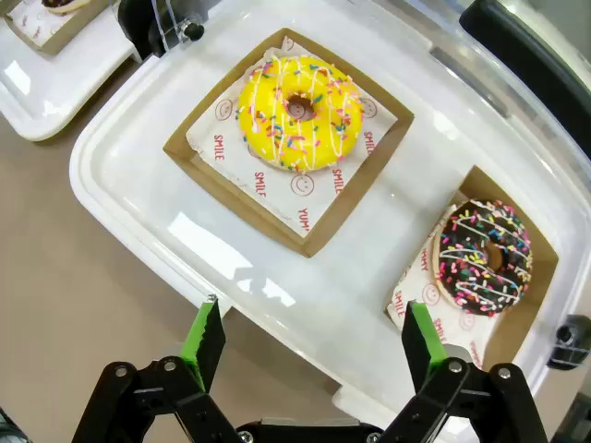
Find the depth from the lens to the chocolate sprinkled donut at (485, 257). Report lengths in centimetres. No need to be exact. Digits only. 23
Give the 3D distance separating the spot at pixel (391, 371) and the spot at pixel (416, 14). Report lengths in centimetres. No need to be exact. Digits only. 32
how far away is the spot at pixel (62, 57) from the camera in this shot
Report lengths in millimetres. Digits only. 241
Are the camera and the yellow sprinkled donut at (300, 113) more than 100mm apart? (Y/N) Y.
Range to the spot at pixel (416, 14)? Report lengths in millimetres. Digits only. 263
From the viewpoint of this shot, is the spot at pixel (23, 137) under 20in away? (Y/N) Y.
